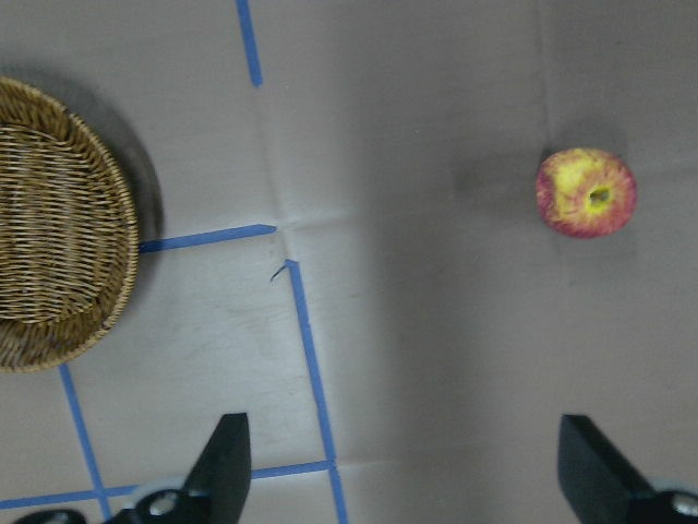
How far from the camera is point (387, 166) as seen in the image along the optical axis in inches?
17.22

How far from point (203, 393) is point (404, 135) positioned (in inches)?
11.88

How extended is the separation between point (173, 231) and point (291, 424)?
21.1cm

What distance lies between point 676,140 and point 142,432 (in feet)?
1.817

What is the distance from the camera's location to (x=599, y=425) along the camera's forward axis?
1.595 feet

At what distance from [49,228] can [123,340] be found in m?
0.118

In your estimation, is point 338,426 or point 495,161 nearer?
point 495,161

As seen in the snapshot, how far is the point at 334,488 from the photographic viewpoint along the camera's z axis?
0.502 metres

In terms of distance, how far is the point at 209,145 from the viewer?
0.437m

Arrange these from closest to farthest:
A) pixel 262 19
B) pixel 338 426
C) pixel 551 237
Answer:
pixel 262 19 → pixel 551 237 → pixel 338 426

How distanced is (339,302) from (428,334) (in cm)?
8.6

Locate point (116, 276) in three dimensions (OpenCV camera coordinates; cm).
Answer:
(-20.9, 1.3, 43.8)

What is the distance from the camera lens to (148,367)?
479 millimetres

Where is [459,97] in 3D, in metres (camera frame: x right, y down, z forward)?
(0.084, -0.136, 0.424)

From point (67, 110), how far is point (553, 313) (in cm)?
44.0

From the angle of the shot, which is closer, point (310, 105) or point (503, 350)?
point (310, 105)

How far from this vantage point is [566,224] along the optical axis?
15.53 inches

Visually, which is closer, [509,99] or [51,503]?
[509,99]

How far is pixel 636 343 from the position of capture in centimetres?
46.9

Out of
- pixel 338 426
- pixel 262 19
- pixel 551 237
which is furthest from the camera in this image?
pixel 338 426

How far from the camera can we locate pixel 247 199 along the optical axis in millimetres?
446

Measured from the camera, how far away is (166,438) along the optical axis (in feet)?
1.622

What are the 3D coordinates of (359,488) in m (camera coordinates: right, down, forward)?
(0.001, 0.223, 0.501)
